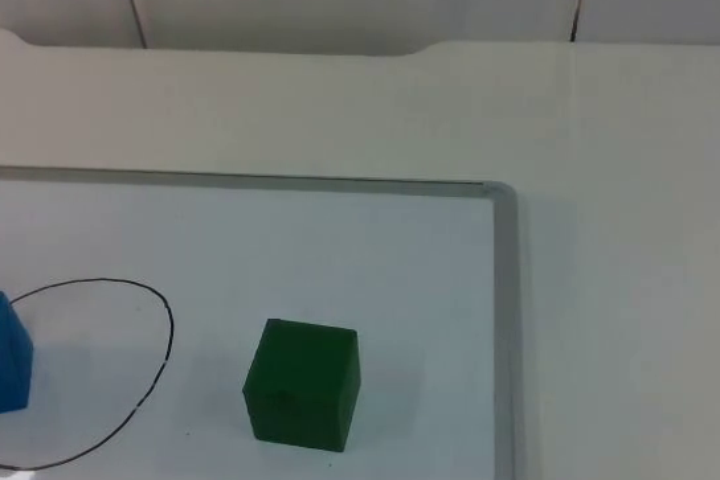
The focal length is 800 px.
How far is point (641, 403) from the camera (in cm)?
44.8
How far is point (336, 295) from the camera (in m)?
0.508
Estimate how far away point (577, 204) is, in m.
0.563
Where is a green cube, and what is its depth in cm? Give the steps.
Pixel: (302, 384)
Edge pixels: (293, 445), (310, 324)
Size in the image = √((310 - 293)² + (445 - 324)²) = 122 px
Real size ≈ 6.5 cm
Distance from the camera = focal length · real size / size in the image = 800 · 6.5 / 122 = 42.6 cm
